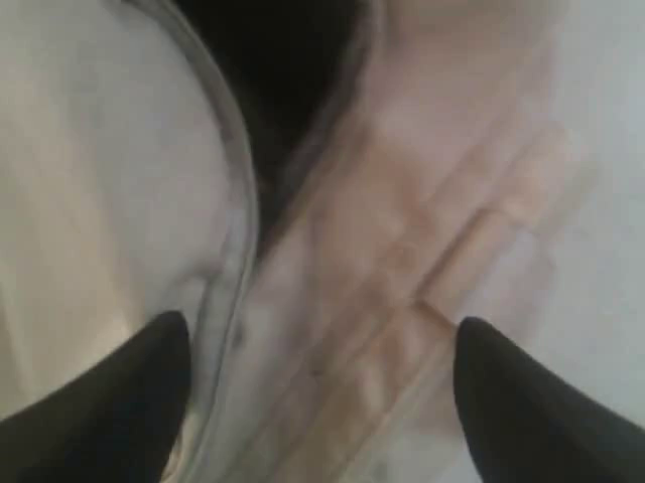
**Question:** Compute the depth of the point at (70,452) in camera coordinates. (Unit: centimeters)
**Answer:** 6.6 centimeters

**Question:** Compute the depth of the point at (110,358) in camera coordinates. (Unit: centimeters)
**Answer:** 9.1 centimeters

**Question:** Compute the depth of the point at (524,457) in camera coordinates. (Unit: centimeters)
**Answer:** 8.5 centimeters

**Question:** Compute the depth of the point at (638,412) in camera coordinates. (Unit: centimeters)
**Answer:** 27.3 centimeters

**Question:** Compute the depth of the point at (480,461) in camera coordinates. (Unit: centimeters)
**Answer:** 10.3 centimeters

